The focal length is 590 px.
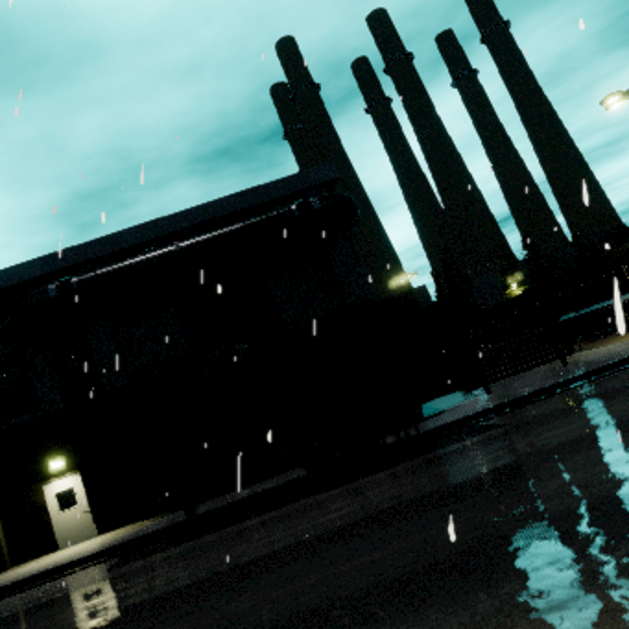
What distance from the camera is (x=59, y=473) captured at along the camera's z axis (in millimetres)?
21190

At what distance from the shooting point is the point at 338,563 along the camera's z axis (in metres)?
8.65

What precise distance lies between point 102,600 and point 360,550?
5793mm

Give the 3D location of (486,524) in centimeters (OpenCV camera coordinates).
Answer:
(214, 275, 827)

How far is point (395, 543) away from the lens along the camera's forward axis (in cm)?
876

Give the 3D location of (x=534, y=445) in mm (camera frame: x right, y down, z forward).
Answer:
(4165, 2571, 12540)

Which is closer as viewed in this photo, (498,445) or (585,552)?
(585,552)

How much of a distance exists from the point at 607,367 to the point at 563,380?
1.47m

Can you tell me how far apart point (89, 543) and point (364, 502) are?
1220cm

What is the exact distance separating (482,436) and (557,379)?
6154mm

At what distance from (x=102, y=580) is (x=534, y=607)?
36.9 feet

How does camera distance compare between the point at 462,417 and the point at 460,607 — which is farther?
the point at 462,417

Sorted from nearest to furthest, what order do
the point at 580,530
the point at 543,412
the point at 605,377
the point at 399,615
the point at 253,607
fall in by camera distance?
the point at 399,615
the point at 580,530
the point at 253,607
the point at 543,412
the point at 605,377

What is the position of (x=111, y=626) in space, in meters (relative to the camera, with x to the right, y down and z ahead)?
(-3.29, 4.97, 9.17)

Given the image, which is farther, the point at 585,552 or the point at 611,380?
the point at 611,380

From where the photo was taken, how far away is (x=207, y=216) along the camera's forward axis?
22.8 meters

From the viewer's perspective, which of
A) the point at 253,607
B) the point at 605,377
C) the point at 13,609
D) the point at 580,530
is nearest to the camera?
the point at 580,530

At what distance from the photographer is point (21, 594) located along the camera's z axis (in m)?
15.3

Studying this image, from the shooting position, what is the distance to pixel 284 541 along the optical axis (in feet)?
36.8

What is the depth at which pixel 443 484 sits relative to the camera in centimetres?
1169

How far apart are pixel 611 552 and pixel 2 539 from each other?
20.8 meters

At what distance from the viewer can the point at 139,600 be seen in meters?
10.3

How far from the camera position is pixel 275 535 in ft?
39.4
